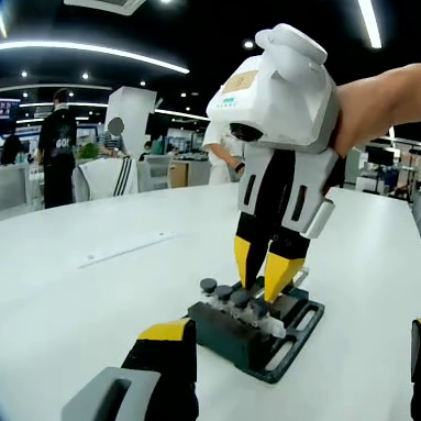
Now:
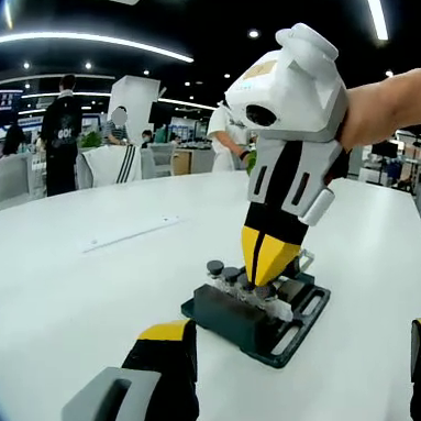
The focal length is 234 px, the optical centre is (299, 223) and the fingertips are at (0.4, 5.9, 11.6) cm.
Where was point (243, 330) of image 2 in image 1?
[237, 347]
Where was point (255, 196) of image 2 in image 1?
[245, 206]
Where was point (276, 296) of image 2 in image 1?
[268, 314]
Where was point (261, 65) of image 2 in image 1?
[241, 75]
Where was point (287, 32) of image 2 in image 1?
[267, 34]
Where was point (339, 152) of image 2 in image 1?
[334, 161]
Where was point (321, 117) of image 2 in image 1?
[311, 131]
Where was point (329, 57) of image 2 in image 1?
[316, 64]
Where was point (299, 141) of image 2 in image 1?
[291, 150]
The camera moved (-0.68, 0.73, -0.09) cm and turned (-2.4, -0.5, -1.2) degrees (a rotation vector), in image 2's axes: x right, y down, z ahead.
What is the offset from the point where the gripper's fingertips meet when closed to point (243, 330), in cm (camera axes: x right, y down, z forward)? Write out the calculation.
Match in image 1: (237, 347)
Lens distortion: too large to triangulate
Depth ≈ 19.0 cm
Right of the camera ≈ -5.0 cm
Down from the camera ≈ 9.6 cm
Offset = (right, down, depth) - fingertips = (-5.0, 9.6, 19.0) - (0.4, 5.9, 11.6) = (-5.4, 3.7, 7.4) cm
If I closed now, would that point be between the fingertips? no
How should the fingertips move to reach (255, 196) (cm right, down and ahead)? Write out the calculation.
Match in image 1: (245, 206)
Lens distortion: small
With the camera's turn undone = (245, 206) rotated by (2.4, 0.5, 1.2) degrees = (247, 195)
Shift in x = 247 - 255 = -8 px, too small to triangulate
Depth ≈ 20.1 cm
Right of the camera = (x - centre x) * depth / focal length = (255 - 299) * 20.1 / 234 = -3.8 cm
Down from the camera = (y - centre y) * depth / focal length = (196 - 223) * 20.1 / 234 = -2.3 cm
Offset = (right, down, depth) - fingertips = (-3.8, -2.3, 20.1) - (0.4, 5.9, 11.6) = (-4.2, -8.2, 8.5) cm
If I closed now, would that point be between the fingertips? no
